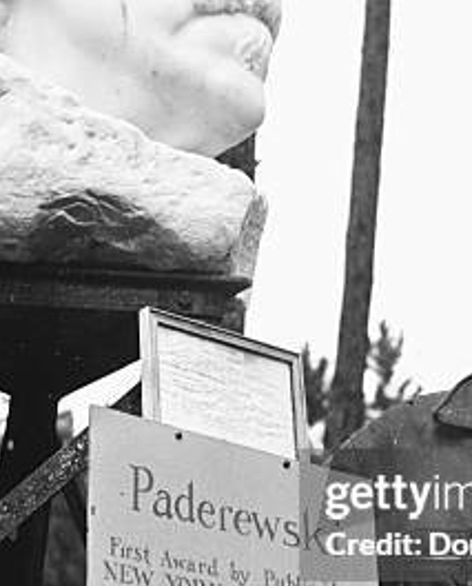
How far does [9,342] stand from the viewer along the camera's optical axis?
3.63 meters

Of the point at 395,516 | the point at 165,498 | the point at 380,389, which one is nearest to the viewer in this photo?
the point at 165,498

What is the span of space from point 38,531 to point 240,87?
79cm

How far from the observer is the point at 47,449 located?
3784 mm

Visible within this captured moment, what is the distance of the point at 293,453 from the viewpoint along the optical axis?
3.37m

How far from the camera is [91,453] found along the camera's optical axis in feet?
10.2

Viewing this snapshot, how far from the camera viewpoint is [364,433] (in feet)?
12.9

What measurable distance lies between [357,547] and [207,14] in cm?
86

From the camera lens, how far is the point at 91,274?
3.35m

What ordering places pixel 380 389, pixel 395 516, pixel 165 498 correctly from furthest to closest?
pixel 380 389 > pixel 395 516 > pixel 165 498

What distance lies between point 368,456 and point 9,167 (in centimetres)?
90

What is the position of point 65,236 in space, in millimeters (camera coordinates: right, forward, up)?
(-248, 3369, 82)

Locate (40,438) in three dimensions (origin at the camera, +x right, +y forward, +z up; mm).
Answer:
(-318, 3778, -237)

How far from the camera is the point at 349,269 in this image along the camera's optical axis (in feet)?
28.4

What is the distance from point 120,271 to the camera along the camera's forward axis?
11.1 ft

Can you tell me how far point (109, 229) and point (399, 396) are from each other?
508 centimetres

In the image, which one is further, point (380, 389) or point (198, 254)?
point (380, 389)

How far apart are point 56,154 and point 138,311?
259 mm

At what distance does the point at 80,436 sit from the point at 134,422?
0.30 feet

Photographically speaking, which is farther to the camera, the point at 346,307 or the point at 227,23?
the point at 346,307

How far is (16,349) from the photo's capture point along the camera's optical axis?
3662mm

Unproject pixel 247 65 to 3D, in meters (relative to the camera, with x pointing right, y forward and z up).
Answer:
(0.02, 3.64, 0.36)
